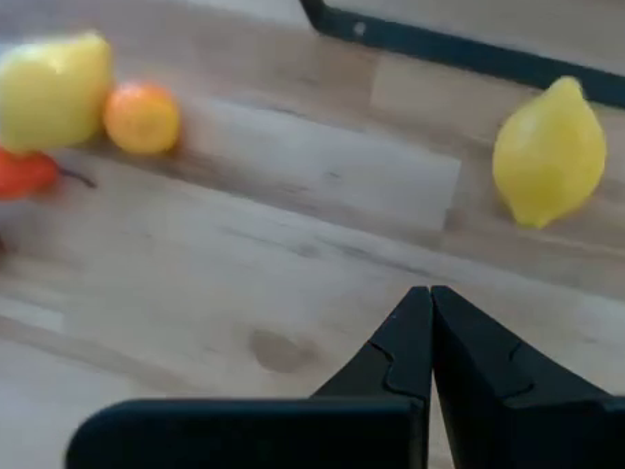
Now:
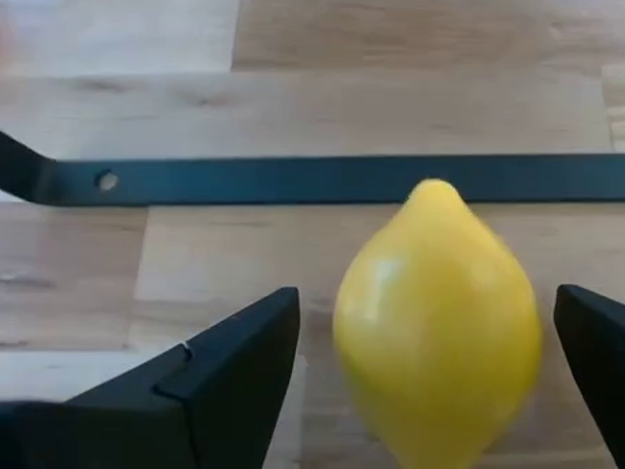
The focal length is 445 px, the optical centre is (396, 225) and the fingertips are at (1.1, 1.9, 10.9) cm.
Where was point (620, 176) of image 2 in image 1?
out of view
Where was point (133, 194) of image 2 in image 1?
[373, 40]
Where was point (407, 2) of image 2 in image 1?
out of view
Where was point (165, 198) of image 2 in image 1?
[394, 47]
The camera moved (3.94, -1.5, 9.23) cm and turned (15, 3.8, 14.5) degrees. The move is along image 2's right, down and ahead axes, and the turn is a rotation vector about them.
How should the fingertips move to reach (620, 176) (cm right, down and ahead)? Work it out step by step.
Same point in image 1: out of view, so can't triangulate
Depth ≈ 12.5 cm
Right of the camera = (x - centre x) × depth / focal length = (620 - 396) × 12.5 / 445 = 6.3 cm
Down from the camera = (y - centre y) × depth / focal length = (176 - 225) × 12.5 / 445 = -1.4 cm
Offset = (right, down, depth) - fingertips = (6.3, -1.4, 12.5) - (1.1, 1.9, 10.9) = (5.2, -3.3, 1.6) cm
If I closed now, would that point be between the fingertips? no
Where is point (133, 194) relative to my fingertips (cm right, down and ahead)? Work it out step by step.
Same point in image 1: (373, 40)
Lens distortion: small
Without the rotation = (373, 40) rotated by (-15, -3.8, -14.5) degrees = (317, 178)
Disparity in x = 317 - 133 = 184 px
Pixels from centre = 317 - 396 = -79 px
Depth = (focal length × move right - pixels from centre × move ahead) / disparity = (445 × 3.94 - (-79) × 9.23) / 184 = (1753.3 - (-729.17)) / 184 = 2482.47 / 184 = 13.5 cm
Right of the camera = (x - centre x) × depth / focal length = (133 - 396) × 13.5 / 445 = -8.0 cm
Down from the camera = (y - centre y) × depth / focal length = (194 - 225) × 13.5 / 445 = -0.9 cm
Offset = (right, down, depth) - fingertips = (-8.0, -0.9, 13.5) - (1.1, 1.9, 10.9) = (-9.1, -2.8, 2.6) cm
If I closed now, would that point be between the fingertips? no
